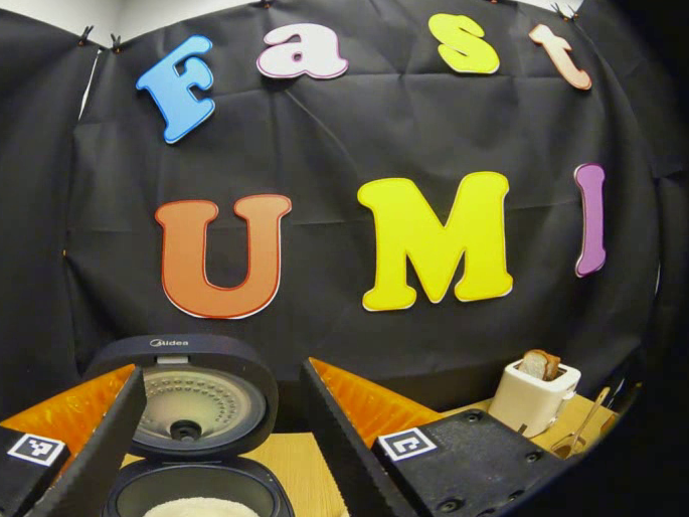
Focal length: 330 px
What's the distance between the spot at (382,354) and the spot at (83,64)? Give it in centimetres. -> 127.1 cm.
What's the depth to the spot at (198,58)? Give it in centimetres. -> 64.6 cm.
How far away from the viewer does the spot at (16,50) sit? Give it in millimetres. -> 310 mm.
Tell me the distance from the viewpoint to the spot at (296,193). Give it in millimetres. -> 643 mm.
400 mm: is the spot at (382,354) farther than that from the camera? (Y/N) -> Y.
